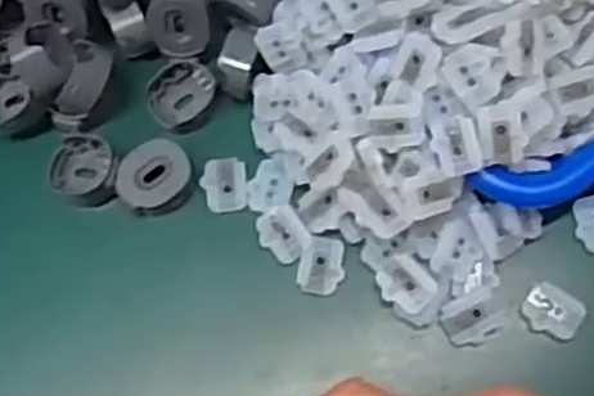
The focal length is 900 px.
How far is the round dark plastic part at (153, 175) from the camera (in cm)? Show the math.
Endpoints: (115, 175), (193, 175)
Actual span ≈ 3.1 cm
Span in pixels = 193 - 115 = 78 px
Depth = focal length * actual span / span in pixels = 900 * 3.1 / 78 = 35.8 cm
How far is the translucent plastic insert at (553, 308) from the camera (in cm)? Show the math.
Endpoints: (525, 295), (580, 327)
Actual span ≈ 2.4 cm
Span in pixels = sqrt((580 - 525)^2 + (327 - 295)^2) = 64 px
Depth = focal length * actual span / span in pixels = 900 * 2.4 / 64 = 33.8 cm
